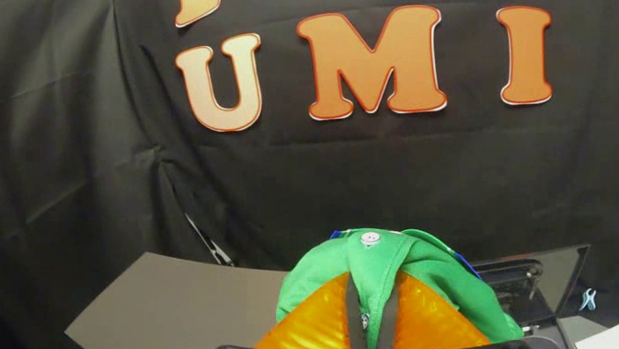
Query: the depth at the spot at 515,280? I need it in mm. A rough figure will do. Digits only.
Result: 354
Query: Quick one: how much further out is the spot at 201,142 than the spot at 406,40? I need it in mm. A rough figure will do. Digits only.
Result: 367
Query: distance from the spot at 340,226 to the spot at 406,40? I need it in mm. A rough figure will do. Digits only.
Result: 713
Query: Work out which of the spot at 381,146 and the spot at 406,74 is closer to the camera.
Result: spot at 406,74
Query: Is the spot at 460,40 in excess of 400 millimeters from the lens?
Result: Yes
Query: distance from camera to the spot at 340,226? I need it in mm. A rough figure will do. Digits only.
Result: 1024
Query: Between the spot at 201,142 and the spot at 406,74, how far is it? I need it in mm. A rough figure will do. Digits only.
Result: 741
